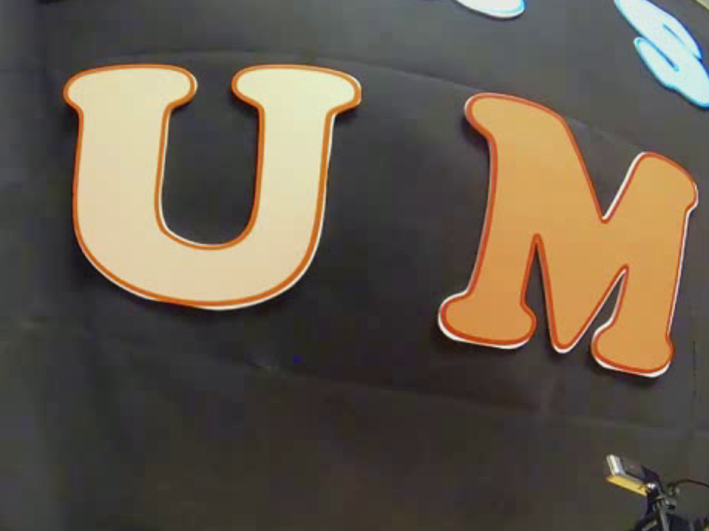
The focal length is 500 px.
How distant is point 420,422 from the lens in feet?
1.80

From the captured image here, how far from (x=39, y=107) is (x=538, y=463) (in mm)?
794

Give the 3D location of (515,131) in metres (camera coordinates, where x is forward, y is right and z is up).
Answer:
(0.536, 0.198, 0.176)

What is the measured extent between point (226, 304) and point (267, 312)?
0.153 feet

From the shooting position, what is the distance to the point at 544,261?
0.54 metres

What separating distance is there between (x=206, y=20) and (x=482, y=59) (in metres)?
0.32

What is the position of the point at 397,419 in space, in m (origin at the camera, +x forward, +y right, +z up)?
(0.547, 0.058, -0.192)

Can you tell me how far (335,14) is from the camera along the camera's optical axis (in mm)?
528

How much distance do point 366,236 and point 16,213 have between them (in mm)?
402

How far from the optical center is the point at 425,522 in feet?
1.84

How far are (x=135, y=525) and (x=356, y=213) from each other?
520mm

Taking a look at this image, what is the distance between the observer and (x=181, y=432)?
51.8 centimetres

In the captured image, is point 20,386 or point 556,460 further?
point 556,460

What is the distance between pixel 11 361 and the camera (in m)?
0.46

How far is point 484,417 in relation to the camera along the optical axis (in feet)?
1.80

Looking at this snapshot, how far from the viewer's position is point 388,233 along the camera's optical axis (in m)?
0.54

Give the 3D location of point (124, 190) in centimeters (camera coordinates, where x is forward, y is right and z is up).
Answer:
(50.5, -24.6, 10.3)

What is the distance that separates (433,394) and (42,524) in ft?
1.78

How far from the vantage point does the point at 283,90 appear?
0.52 metres
